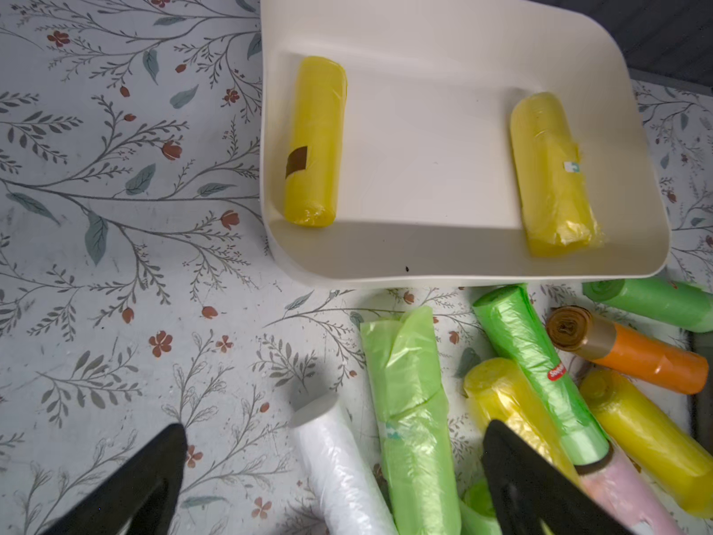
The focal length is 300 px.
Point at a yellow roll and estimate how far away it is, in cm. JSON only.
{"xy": [322, 80], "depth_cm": 24.9}
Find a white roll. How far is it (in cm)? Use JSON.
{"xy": [343, 482], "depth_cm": 19.4}
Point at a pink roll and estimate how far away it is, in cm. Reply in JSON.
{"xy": [616, 487], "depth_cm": 23.8}
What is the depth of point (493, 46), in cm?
32.9
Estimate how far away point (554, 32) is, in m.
0.321
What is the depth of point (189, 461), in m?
0.215
